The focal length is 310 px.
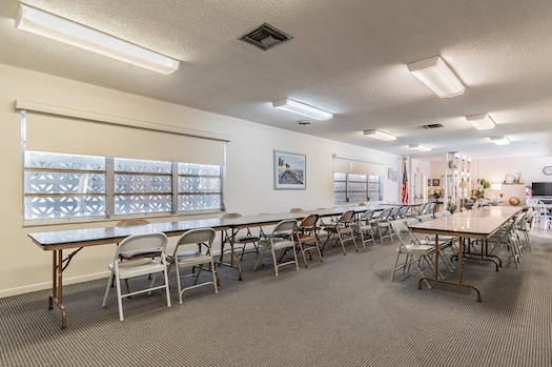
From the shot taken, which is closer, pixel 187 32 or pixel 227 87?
pixel 187 32

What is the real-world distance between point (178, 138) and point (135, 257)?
2.46m

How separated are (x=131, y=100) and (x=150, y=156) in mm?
874

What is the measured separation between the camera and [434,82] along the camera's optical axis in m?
3.79

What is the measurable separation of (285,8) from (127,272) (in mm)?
2818

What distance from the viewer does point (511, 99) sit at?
4807mm

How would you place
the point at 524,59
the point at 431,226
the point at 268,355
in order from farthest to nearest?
1. the point at 431,226
2. the point at 524,59
3. the point at 268,355

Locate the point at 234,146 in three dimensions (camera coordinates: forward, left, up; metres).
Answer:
(6.26, 0.83, 0.74)

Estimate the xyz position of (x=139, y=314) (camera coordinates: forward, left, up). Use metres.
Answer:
(3.11, 1.40, -1.35)

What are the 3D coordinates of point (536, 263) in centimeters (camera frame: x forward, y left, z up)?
(507, -438, -135)

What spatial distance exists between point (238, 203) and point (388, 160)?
766 cm

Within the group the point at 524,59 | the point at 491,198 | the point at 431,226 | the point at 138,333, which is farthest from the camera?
the point at 491,198

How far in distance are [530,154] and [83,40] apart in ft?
49.3

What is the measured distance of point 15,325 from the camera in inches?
113

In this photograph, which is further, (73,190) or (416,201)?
(416,201)

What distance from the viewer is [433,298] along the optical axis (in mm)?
3465

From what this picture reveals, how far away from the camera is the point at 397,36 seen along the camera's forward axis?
2.91m

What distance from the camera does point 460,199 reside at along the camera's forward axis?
12.5m

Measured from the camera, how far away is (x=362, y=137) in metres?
8.32

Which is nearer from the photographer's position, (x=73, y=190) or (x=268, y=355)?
(x=268, y=355)

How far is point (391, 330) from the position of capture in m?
2.66

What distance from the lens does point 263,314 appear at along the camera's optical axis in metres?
3.06

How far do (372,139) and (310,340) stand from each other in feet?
23.3
